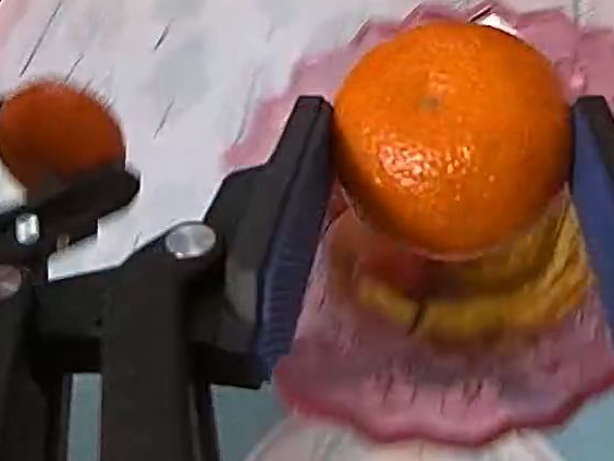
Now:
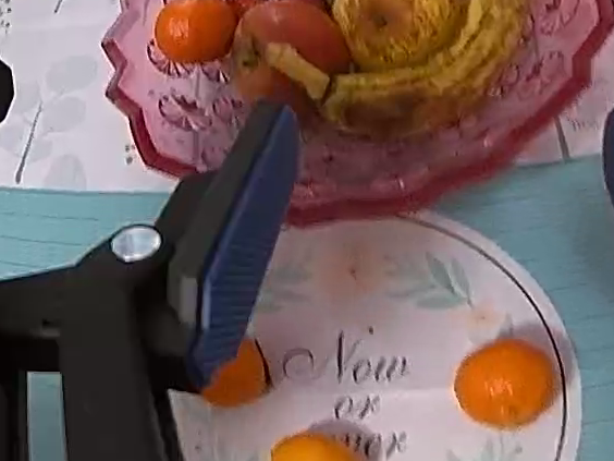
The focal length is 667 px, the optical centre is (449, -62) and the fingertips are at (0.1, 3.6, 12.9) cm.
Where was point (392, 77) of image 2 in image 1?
[478, 307]
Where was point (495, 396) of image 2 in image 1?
out of view
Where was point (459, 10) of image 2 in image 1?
[550, 241]
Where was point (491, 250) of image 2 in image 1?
[547, 454]
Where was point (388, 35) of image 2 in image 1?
[478, 249]
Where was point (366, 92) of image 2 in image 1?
[452, 321]
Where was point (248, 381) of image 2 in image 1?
out of view
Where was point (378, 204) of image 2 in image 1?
[453, 441]
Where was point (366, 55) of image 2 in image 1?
[456, 267]
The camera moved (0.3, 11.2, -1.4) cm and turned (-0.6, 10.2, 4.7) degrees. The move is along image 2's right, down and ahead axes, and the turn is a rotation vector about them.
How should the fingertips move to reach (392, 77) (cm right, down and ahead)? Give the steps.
Same point in image 1: (478, 307)
Lens distortion: too large to triangulate
Depth ≈ 31.0 cm
Right of the camera = (x - centre x) * depth / focal length = (392 - 449) * 31.0 / 667 = -2.6 cm
Down from the camera = (y - centre y) * depth / focal length = (77 - (-62)) * 31.0 / 667 = 6.5 cm
Offset = (right, down, depth) - fingertips = (-2.6, 6.5, 31.0) - (0.1, 3.6, 12.9) = (-2.7, 2.9, 18.1) cm
Would the fingertips close on that exact spot? no
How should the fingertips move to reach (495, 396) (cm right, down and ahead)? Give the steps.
Same point in image 1: out of view, so can't triangulate
Depth ≈ 21.0 cm
Right of the camera ≈ 1.7 cm
Down from the camera ≈ 17.5 cm
Offset = (right, down, depth) - fingertips = (1.7, 17.5, 21.0) - (0.1, 3.6, 12.9) = (1.6, 13.9, 8.1) cm
Would the fingertips close on that exact spot? no
